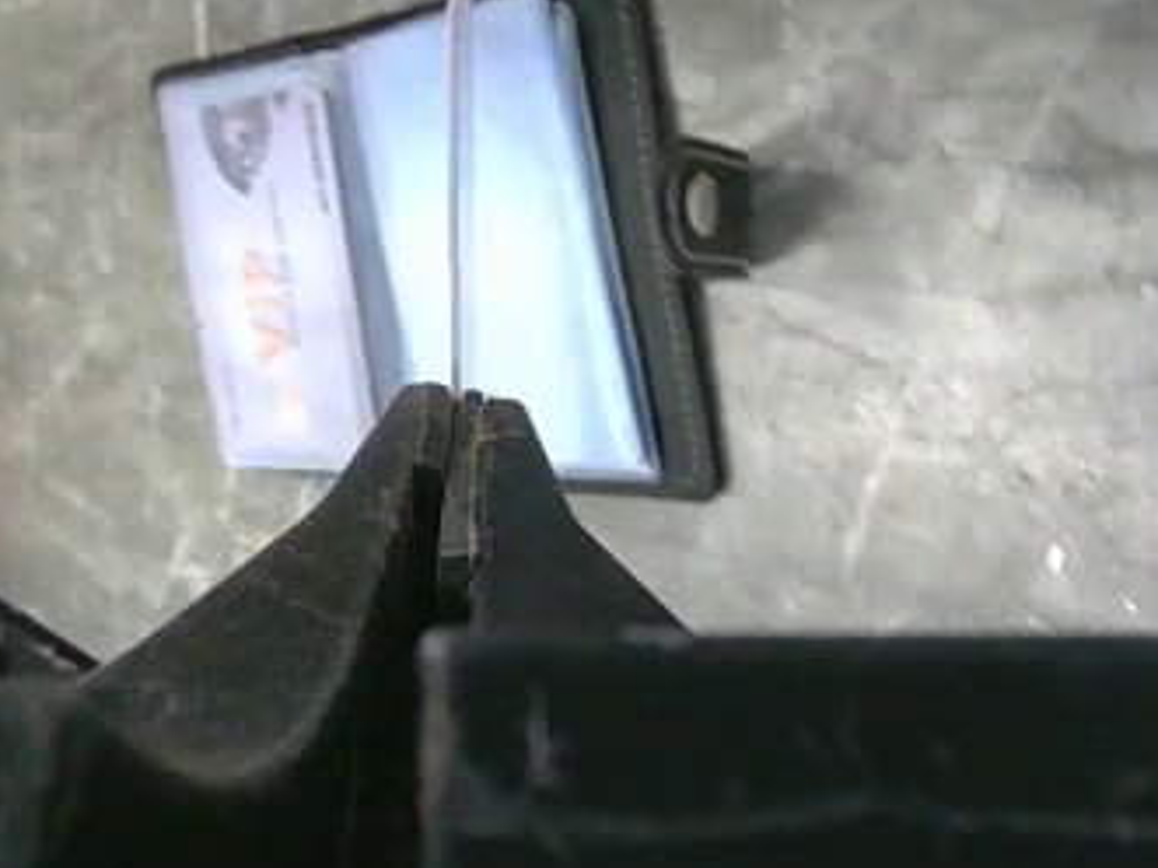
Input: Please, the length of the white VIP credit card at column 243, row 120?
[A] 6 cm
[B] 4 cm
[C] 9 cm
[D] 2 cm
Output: C
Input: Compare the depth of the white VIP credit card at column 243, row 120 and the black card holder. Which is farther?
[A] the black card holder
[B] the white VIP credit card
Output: B
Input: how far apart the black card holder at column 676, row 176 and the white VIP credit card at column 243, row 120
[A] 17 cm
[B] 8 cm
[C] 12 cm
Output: C
